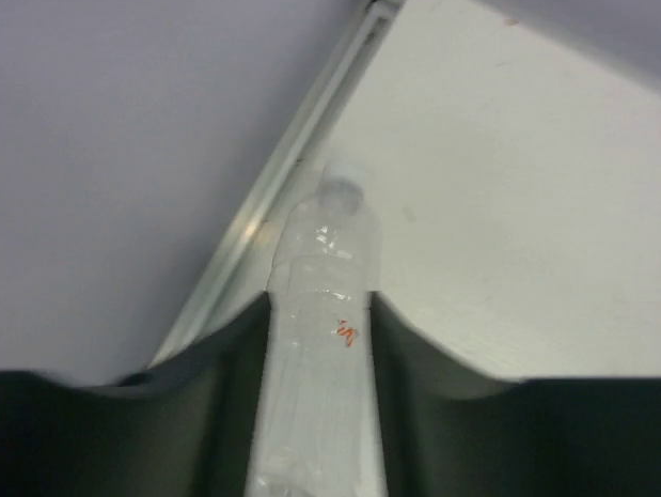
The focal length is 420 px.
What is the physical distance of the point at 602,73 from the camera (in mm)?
357

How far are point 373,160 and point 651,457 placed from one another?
330 mm

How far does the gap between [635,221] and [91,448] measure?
0.407m

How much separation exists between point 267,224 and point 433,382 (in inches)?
11.12

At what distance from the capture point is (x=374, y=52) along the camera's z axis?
0.360 metres

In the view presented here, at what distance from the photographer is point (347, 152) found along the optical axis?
348mm

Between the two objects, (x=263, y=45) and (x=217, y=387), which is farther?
(x=263, y=45)

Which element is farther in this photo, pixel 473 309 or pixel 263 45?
pixel 473 309

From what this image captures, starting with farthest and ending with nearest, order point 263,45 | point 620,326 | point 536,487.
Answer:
point 620,326 > point 263,45 > point 536,487

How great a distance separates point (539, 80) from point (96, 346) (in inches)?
16.44

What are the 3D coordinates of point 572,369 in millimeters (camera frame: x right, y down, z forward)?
(194, 97, 325)

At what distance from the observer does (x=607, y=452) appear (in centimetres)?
2.9

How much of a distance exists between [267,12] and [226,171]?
117 mm

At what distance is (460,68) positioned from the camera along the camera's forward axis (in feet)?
1.173

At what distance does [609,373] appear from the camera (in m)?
0.325

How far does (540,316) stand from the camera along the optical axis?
13.02 inches

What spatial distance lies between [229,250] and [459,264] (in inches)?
7.46

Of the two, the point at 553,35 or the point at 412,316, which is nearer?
the point at 412,316

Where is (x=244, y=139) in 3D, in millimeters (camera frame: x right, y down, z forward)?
(-67, -85, 326)

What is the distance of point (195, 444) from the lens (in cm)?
8.9

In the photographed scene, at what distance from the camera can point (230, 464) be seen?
0.109 metres

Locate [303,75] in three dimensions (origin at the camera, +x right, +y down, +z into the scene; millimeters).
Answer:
(-23, -147, 356)

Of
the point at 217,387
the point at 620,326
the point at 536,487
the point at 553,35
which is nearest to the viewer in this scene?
the point at 536,487
